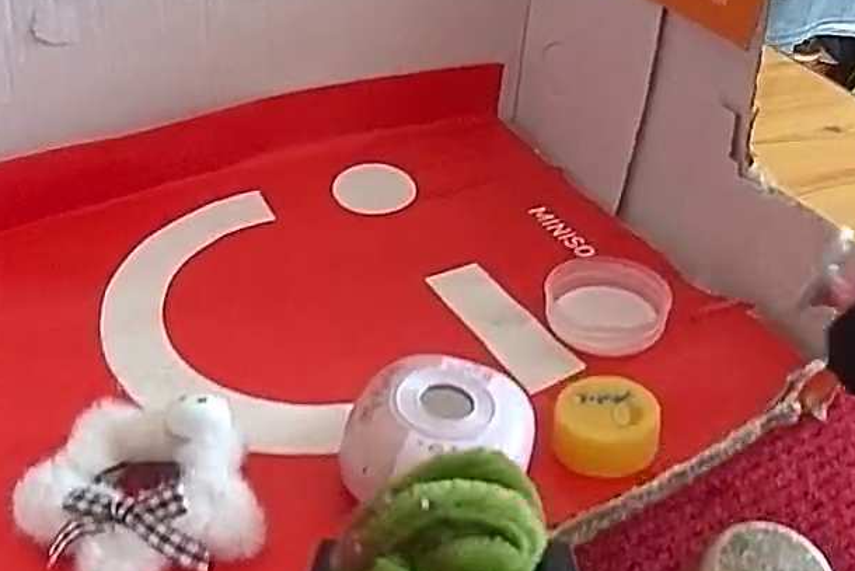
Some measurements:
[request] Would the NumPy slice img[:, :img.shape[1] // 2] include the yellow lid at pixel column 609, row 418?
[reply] no
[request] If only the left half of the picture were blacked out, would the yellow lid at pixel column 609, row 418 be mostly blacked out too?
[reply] no
